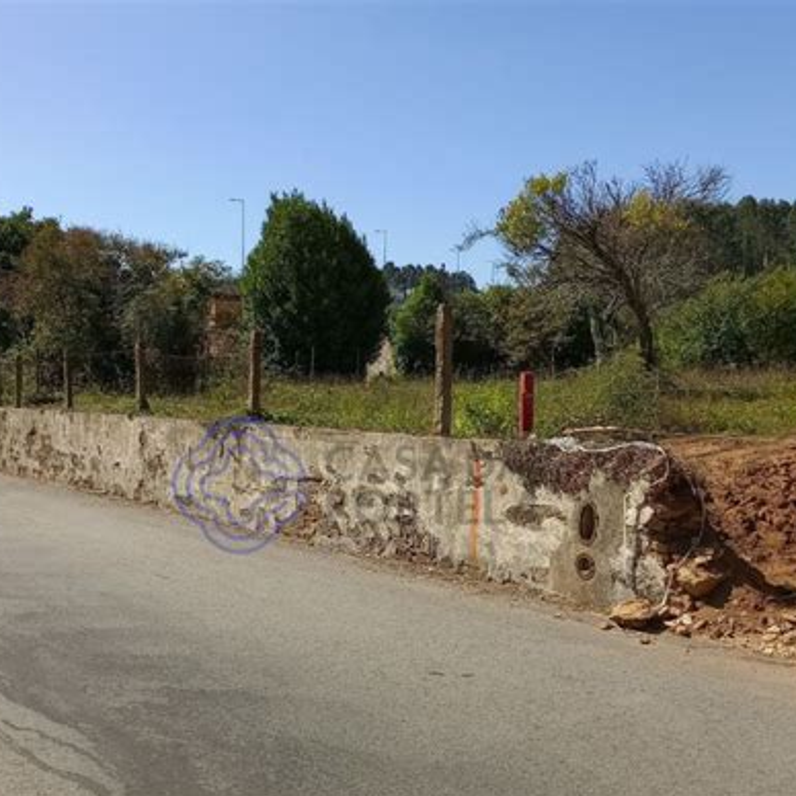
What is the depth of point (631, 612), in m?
7.090
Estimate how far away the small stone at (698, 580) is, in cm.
699.2
